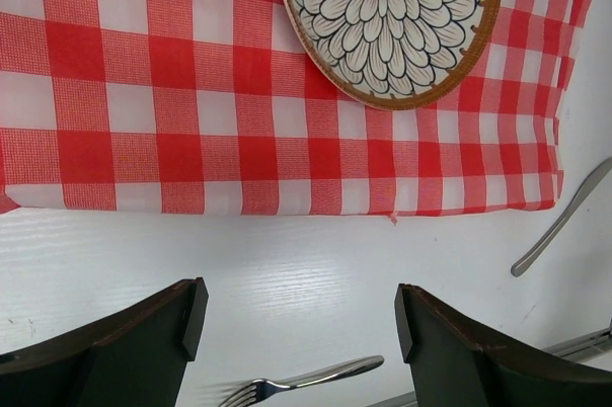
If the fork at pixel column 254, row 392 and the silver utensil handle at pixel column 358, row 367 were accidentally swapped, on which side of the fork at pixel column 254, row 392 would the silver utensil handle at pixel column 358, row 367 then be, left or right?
Left
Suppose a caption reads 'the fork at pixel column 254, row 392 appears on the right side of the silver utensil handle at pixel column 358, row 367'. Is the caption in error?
Yes
